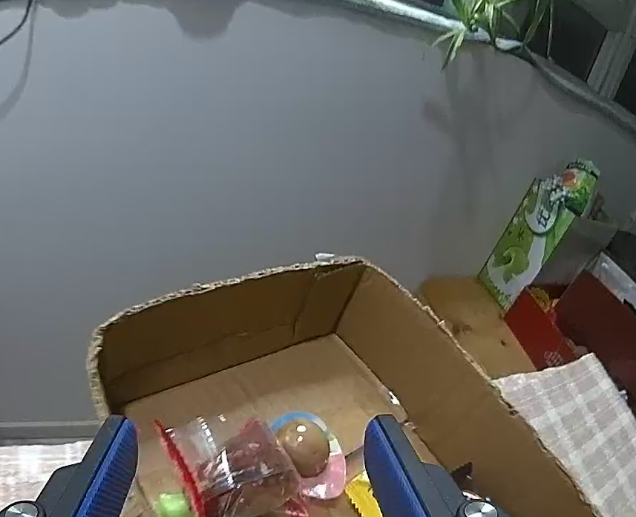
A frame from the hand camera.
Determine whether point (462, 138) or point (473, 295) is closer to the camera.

point (462, 138)

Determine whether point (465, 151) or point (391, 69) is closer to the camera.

point (391, 69)

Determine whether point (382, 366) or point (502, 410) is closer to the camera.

point (502, 410)

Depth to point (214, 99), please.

about 48.3 cm

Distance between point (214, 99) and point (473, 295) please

about 60.1 cm

